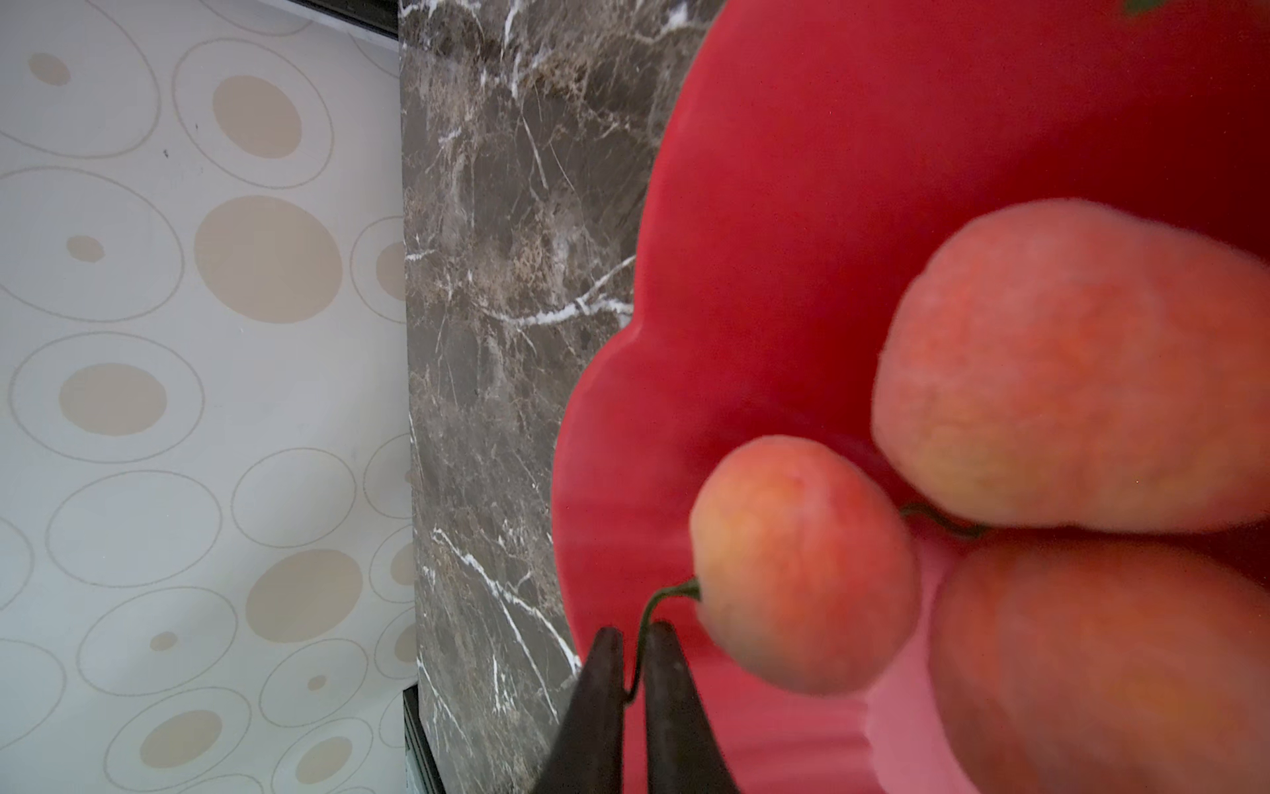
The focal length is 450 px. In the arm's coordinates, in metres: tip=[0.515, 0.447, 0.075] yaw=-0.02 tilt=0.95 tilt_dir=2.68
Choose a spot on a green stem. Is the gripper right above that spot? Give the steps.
Green stem: pixel (694, 588)
Where the gripper would land: (641, 645)
Error right in the image ≈ 0.012 m
Error up in the image ≈ 0.016 m
Image right, in the arm's axes = (cos(yaw), sin(yaw)) = (cos(-0.02), sin(-0.02)) = (1.000, -0.020)
Image up, in the arm's axes = (-sin(yaw), cos(yaw)) = (0.020, 1.000)
Move = error right × image right + error up × image up = 0.012 × (1.000, -0.020) + 0.016 × (0.020, 1.000) = (0.012, 0.016) m
Goal = tip + move = (0.515, 0.447) + (0.012, 0.016) = (0.527, 0.463) m
Distance to move = √(0.012² + 0.016²) = 0.02000 m
Lined up (within 0.02 m)? 0.02000 ≥ 0.02, so no
